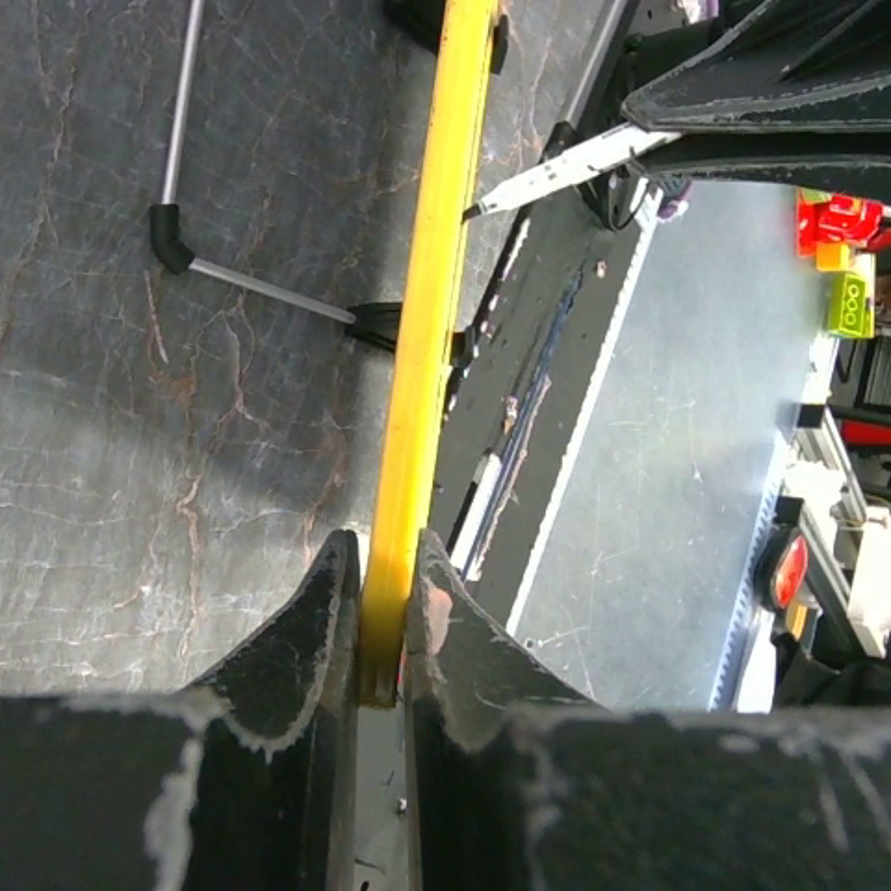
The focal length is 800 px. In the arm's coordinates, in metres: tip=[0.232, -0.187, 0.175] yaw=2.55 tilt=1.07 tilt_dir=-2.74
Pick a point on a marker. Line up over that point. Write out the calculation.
Marker: pixel (611, 149)
Spot straight below the gripper: (30, 487)
Error right in the image ≈ 0.110 m
Error up in the image ≈ 0.100 m
Image right, in the arm's axes = (cos(yaw), sin(yaw)) = (cos(2.55), sin(2.55)) = (-0.830, 0.558)
Image up, in the arm's axes = (-sin(yaw), cos(yaw)) = (-0.558, -0.830)
Move = error right · image right + error up · image up = 0.110 · (-0.830, 0.558) + 0.100 · (-0.558, -0.830) = (-0.147, -0.022) m
Target = tip + move = (0.232, -0.187) + (-0.147, -0.022) = (0.085, -0.209) m
Distance to move = √((-0.147)² + (-0.022)²) = 0.149 m
Lined up to begin with (within 0.02 m)? 0.149 ≥ 0.02, so no
